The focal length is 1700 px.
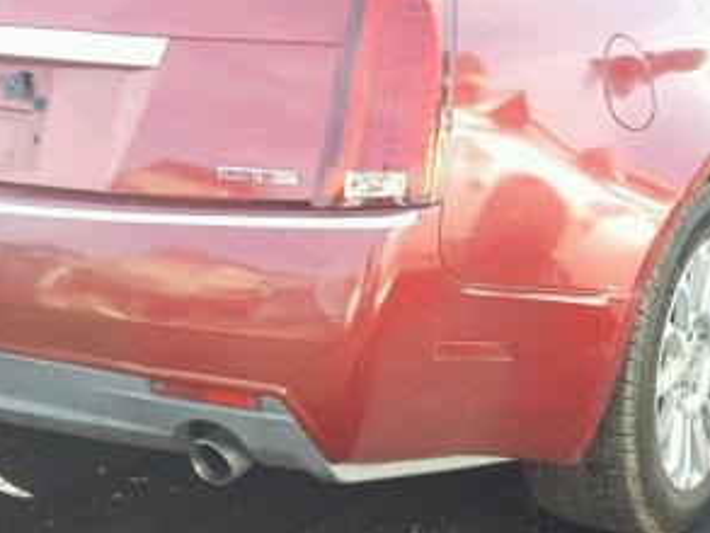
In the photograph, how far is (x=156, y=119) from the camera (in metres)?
2.81

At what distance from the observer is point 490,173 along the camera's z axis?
9.33 ft

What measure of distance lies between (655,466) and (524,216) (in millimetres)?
729

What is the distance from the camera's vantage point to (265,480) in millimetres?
3851

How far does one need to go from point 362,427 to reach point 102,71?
739 mm

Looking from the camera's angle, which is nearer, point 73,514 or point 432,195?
point 432,195

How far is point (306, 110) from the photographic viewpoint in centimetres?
273

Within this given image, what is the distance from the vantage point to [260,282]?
8.94ft

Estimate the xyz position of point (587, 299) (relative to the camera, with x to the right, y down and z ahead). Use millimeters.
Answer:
(414, 58, 3034)

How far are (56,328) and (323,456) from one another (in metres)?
0.50

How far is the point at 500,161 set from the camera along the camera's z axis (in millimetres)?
2859

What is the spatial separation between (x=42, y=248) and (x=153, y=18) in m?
0.43

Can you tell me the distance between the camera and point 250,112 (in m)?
2.76

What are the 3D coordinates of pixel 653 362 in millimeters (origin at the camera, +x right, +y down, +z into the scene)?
(567, 182, 3242)

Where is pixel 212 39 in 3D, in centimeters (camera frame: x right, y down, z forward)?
(-23, -37, 279)

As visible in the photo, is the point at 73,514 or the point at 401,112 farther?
the point at 73,514

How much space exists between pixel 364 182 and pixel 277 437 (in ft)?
1.47

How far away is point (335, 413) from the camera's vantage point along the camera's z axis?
277 cm

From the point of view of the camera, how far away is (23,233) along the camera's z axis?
9.34 ft

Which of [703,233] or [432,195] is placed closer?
[432,195]

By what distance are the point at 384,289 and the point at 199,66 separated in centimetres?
48
